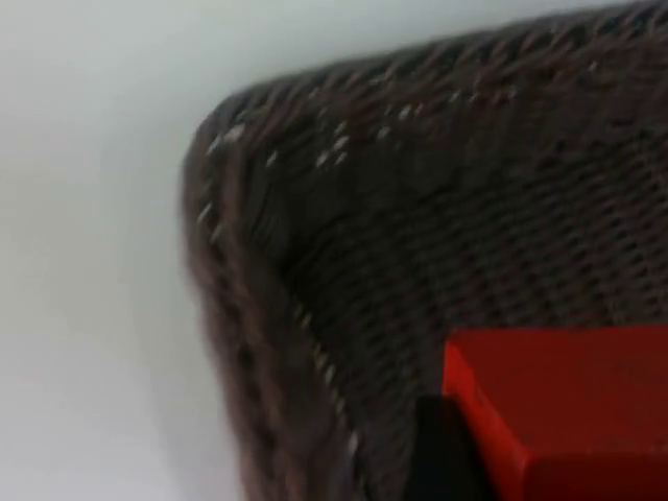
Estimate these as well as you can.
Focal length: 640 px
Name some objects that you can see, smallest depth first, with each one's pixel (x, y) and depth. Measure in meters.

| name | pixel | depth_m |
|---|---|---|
| red box | [571, 414] | 0.094 |
| dark brown woven basket | [342, 220] | 0.240 |

